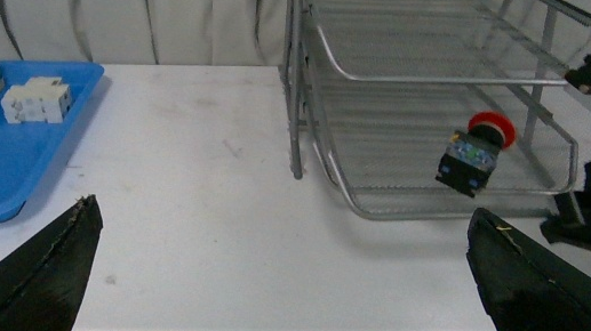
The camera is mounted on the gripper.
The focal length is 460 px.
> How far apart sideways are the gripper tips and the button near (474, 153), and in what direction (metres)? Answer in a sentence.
Lining my fingers up with the button near (474, 153) takes a sideways move of 0.171 metres right.
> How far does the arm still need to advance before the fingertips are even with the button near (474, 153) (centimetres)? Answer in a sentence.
To be level with the button near (474, 153), the gripper must still advance 19.9 centimetres.
